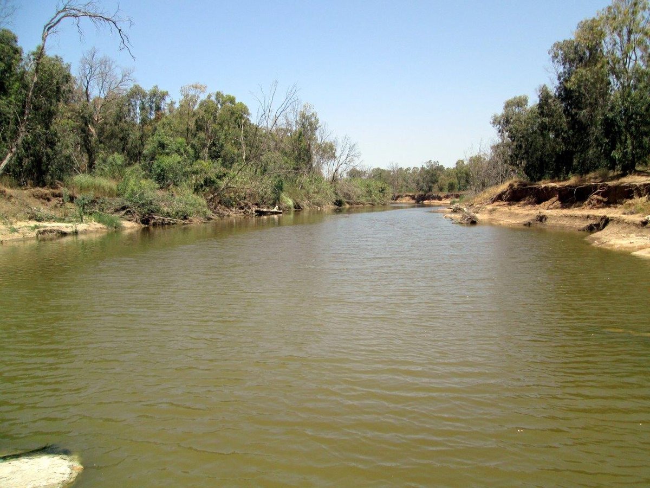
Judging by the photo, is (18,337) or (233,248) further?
(233,248)

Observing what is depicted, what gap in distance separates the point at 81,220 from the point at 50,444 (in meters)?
22.7

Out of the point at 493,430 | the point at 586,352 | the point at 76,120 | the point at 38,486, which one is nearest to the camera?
the point at 38,486

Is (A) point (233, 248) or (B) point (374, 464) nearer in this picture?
(B) point (374, 464)

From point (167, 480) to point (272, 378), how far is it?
2.01 meters

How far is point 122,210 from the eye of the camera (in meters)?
27.3

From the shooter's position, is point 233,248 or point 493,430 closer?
point 493,430

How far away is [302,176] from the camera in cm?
5600

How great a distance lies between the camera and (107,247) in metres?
17.5

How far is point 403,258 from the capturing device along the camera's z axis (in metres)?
14.8

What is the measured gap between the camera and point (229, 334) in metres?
7.17

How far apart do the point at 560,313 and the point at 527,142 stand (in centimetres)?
3331

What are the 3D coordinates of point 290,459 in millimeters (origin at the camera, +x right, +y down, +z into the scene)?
(-298, 1865, 3883)

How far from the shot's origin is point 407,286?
10.5m

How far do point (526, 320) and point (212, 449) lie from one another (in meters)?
5.99

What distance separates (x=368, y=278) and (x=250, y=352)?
18.3ft

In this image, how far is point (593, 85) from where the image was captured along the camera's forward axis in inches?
1224

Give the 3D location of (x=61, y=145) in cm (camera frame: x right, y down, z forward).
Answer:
(-1552, -579, 2641)

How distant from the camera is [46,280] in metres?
11.3

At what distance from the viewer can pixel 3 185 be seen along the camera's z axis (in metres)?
23.1

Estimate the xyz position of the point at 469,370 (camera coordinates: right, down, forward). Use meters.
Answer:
(1.83, 1.60, 5.68)

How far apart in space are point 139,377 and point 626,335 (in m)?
7.13

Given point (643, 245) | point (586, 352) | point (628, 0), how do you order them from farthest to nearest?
point (628, 0)
point (643, 245)
point (586, 352)
